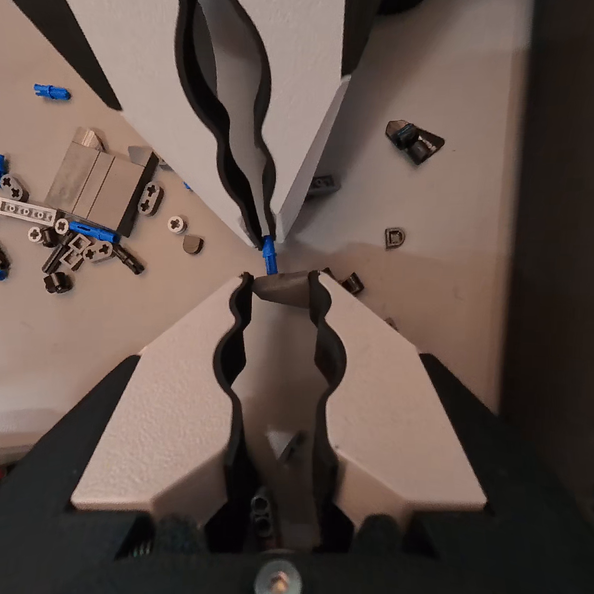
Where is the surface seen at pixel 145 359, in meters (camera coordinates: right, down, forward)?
(-0.036, 0.015, 0.090)

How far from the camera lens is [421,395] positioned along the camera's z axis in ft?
0.27

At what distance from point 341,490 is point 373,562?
19mm

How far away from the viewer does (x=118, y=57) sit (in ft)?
0.31

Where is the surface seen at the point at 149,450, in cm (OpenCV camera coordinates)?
(-2.7, 2.8, 6.8)

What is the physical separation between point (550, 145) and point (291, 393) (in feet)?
0.45

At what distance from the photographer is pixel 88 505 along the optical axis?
0.06 meters

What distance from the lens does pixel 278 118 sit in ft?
0.35

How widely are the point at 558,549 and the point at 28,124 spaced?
0.827ft

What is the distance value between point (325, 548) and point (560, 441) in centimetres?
9.8

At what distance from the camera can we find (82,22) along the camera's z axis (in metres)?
0.09

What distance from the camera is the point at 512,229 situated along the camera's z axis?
0.16 meters

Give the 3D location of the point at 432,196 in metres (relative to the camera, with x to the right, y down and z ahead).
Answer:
(0.056, -0.041, 0.165)

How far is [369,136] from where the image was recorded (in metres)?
0.17

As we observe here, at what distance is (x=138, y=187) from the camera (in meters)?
0.18

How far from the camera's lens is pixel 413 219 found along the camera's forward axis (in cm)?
16.5

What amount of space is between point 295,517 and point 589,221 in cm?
15.7
